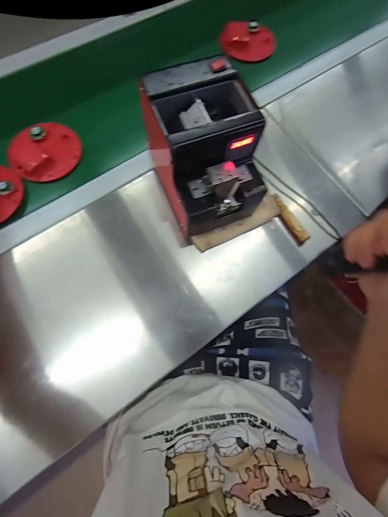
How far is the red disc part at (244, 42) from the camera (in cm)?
52.8
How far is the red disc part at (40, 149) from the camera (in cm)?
42.6
